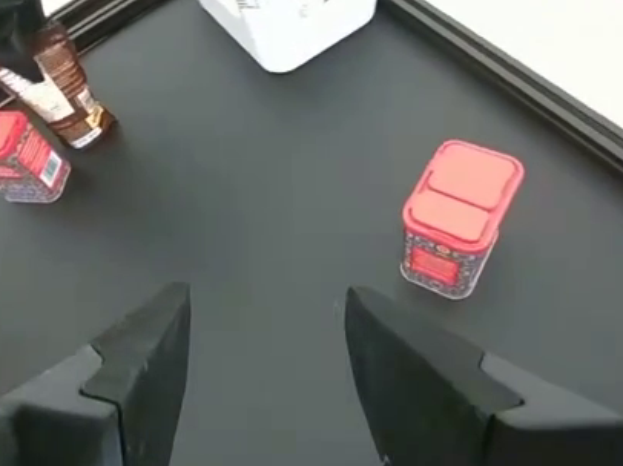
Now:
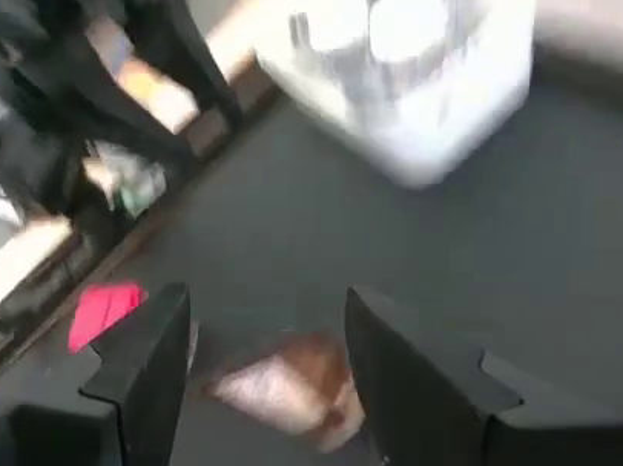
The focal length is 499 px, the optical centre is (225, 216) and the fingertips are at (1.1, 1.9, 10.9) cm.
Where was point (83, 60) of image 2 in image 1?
out of view
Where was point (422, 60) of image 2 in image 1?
out of view
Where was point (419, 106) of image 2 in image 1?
[291, 5]
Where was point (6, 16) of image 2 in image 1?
out of view
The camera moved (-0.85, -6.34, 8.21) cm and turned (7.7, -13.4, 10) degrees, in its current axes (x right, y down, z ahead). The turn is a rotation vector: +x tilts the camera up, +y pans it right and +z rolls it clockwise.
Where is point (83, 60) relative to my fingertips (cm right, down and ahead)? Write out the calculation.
Match in image 1: out of view, so can't triangulate
Depth ≈ 20.6 cm
Right of the camera = (x - centre x) * depth / focal length = (83 - 225) * 20.6 / 499 = -5.9 cm
Down from the camera = (y - centre y) * depth / focal length = (60 - 216) * 20.6 / 499 = -6.4 cm
Offset = (right, down, depth) - fingertips = (-5.9, -6.4, 20.6) - (1.1, 1.9, 10.9) = (-7.0, -8.3, 9.7) cm
Is that point where the fingertips would close? no
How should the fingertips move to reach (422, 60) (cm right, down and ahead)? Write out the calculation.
Match in image 1: out of view, so can't triangulate
Depth ≈ 32.0 cm
Right of the camera = (x - centre x) * depth / focal length = (422 - 225) * 32.0 / 499 = 12.6 cm
Down from the camera = (y - centre y) * depth / focal length = (60 - 216) * 32.0 / 499 = -10.0 cm
Offset = (right, down, depth) - fingertips = (12.6, -10.0, 32.0) - (1.1, 1.9, 10.9) = (11.5, -11.9, 21.1) cm
Is that point where the fingertips would close? no
